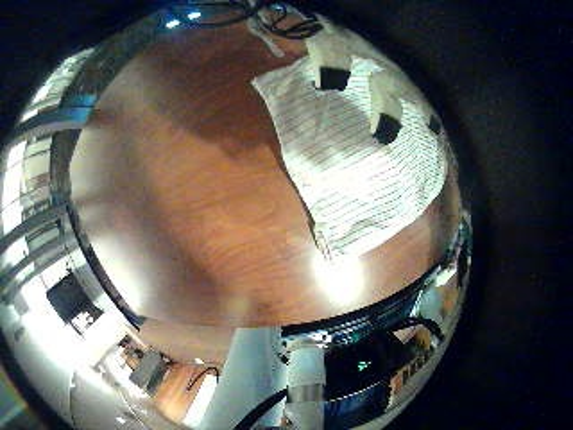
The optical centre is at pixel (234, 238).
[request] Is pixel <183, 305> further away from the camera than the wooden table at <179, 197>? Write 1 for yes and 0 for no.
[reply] 1
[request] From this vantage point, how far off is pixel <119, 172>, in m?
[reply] Looking through the camera, pixel <119, 172> is about 0.166m away.
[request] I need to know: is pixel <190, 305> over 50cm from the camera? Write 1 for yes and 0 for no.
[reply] 0
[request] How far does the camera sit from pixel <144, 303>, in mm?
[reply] The camera sees pixel <144, 303> at a depth of 310mm.
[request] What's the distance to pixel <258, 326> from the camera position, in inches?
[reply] The camera is separated from pixel <258, 326> by 8.3in.
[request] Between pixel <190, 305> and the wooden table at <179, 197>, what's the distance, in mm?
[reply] The wooden table at <179, 197> lies at a distance from pixel <190, 305> of about 198mm.
